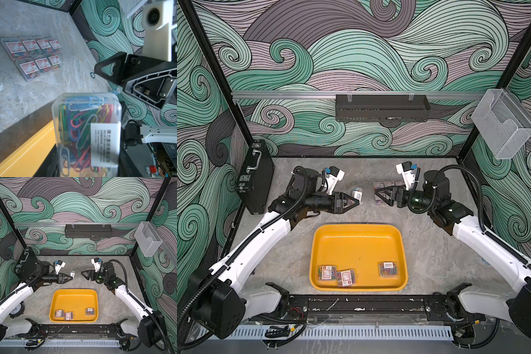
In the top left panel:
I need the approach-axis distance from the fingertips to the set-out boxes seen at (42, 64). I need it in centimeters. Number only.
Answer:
30.7
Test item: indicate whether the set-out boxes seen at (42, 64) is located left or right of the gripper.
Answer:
left
